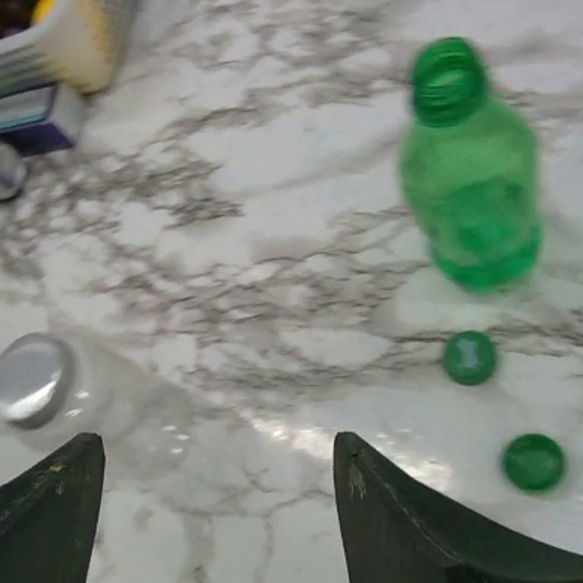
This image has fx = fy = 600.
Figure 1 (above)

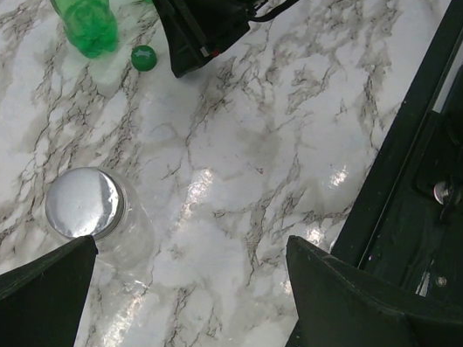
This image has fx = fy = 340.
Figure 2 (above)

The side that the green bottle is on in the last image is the left.
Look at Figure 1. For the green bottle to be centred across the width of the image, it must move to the left.
